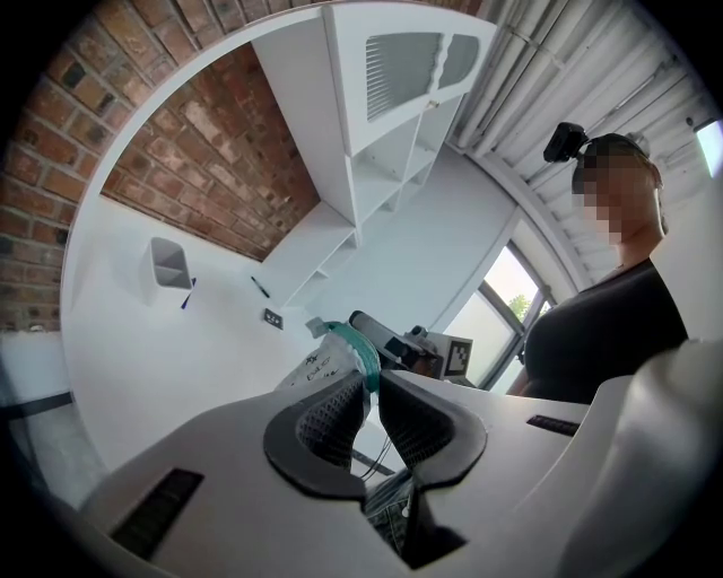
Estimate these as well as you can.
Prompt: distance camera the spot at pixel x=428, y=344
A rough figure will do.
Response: approx. 24 centimetres

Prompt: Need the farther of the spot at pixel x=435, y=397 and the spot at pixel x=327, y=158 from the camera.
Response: the spot at pixel x=327, y=158

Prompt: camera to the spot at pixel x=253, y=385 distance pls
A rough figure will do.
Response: approx. 28 centimetres

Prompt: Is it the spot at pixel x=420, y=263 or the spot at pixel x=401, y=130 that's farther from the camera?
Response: the spot at pixel x=420, y=263

